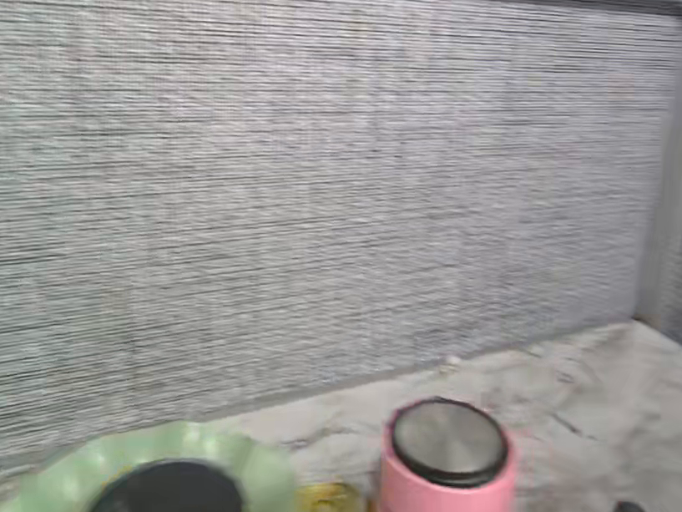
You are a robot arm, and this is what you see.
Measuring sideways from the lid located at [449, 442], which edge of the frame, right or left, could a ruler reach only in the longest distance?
left
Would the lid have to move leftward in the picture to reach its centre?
yes
